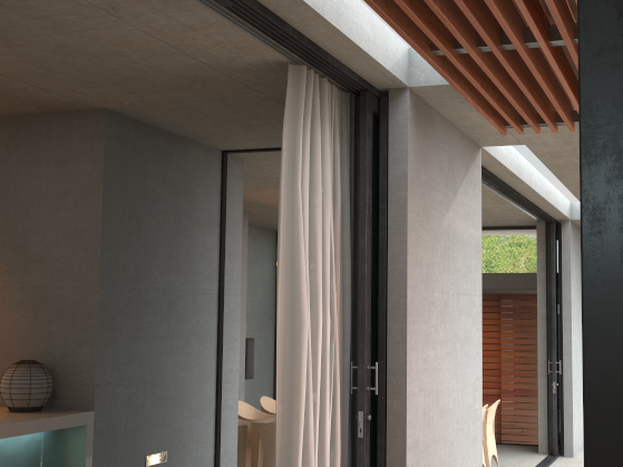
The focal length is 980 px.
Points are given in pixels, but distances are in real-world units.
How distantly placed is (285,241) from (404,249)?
889 millimetres

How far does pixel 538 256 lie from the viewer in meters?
13.8

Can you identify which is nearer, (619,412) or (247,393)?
(619,412)

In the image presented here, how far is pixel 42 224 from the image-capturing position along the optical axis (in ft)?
22.7

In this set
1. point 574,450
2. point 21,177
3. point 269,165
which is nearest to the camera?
point 21,177

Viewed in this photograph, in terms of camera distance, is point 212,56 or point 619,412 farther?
point 212,56

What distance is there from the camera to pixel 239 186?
8748 millimetres

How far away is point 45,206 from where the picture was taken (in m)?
6.93

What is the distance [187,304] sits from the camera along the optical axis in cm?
785

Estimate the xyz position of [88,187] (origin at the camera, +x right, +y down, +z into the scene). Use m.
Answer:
(-1.52, -0.31, 6.82)

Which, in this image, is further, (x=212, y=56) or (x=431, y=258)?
(x=431, y=258)

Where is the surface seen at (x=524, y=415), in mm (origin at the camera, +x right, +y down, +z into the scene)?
(3914, 3336, 17999)

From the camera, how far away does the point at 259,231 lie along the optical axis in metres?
15.5

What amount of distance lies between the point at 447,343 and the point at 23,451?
2.86 meters

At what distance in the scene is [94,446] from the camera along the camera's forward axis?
664 centimetres

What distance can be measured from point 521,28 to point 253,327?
443 inches

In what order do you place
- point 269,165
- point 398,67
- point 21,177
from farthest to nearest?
point 269,165 → point 21,177 → point 398,67

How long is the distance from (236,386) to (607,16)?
726cm

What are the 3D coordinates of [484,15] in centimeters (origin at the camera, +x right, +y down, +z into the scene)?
(74, -94, 418)

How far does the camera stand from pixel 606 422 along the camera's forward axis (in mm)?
1620

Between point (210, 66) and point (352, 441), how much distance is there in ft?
7.86

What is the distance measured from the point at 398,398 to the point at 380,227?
3.39 ft

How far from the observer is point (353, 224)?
6.10 m
